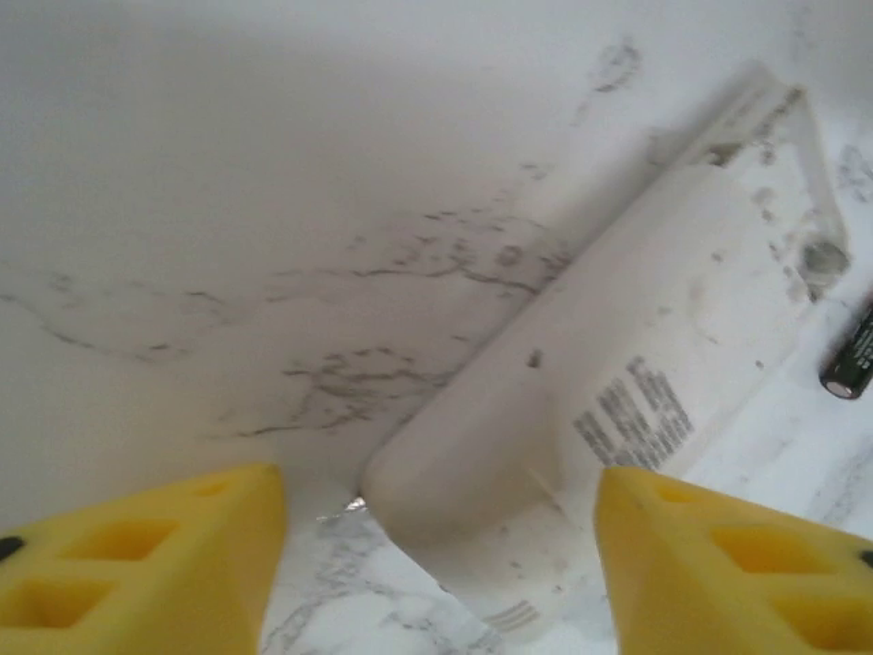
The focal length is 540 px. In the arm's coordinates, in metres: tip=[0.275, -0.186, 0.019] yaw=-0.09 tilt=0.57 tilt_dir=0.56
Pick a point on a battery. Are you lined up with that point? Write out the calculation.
Battery: pixel (847, 375)
Spot straight below the gripper: (440, 491)
Offset right in the image ≈ 0.137 m
Offset up in the image ≈ 0.004 m
Image right, in the arm's axes = (cos(yaw), sin(yaw)) = (cos(-0.09), sin(-0.09)) = (0.996, -0.090)
Image up, in the arm's axes = (-sin(yaw), cos(yaw)) = (0.090, 0.996)
Move = offset right · image right + offset up · image up = 0.137 · (0.996, -0.090) + 0.004 · (0.090, 0.996) = (0.137, -0.008) m
Goal = tip + move = (0.275, -0.186) + (0.137, -0.008) = (0.412, -0.194) m
Length of the move = √(0.137² + (-0.008)²) = 0.137 m
Lined up (within 0.02 m)? 0.137 ≥ 0.02, so no
